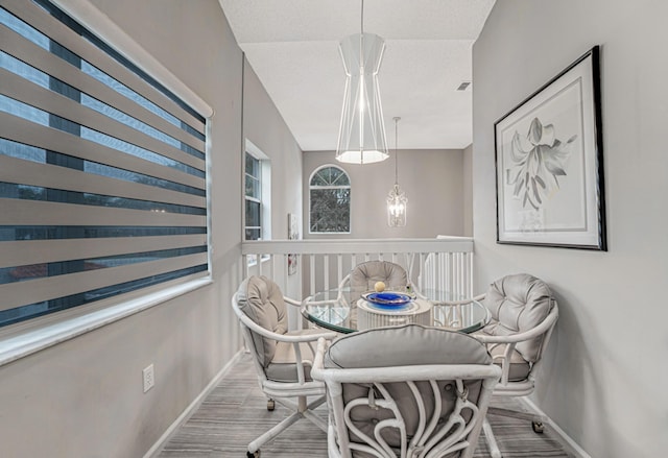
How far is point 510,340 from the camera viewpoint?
4.85 ft

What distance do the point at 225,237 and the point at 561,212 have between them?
91.4 inches

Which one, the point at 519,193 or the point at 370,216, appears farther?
the point at 370,216

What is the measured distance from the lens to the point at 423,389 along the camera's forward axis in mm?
953

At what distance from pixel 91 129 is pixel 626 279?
7.51 feet

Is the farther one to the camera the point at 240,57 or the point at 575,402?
the point at 240,57

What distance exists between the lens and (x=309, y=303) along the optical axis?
2.02m

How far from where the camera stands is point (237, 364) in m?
2.75

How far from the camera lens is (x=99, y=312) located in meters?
1.34

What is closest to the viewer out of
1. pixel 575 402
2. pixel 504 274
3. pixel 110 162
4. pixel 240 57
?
pixel 110 162

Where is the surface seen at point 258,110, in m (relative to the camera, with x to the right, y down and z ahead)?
(-0.86, -1.35, 3.62)

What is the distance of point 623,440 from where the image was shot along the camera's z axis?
4.47 feet

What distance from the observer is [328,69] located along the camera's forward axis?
342 centimetres

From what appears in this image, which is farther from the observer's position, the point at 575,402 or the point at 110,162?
the point at 575,402

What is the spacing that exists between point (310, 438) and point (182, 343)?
0.93 m

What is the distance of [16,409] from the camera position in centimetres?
97

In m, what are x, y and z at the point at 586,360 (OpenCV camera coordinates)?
(1.25, 0.65, 1.58)

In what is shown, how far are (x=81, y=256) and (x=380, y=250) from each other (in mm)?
2204

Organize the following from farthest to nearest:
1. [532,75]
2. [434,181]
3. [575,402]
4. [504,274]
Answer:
[434,181] > [504,274] > [532,75] > [575,402]

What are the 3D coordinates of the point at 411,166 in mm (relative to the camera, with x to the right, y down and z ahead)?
(1687, -1359, 6898)

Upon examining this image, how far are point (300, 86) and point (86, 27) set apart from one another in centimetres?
277

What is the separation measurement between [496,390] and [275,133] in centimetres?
394

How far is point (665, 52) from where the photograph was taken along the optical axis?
1.16 meters
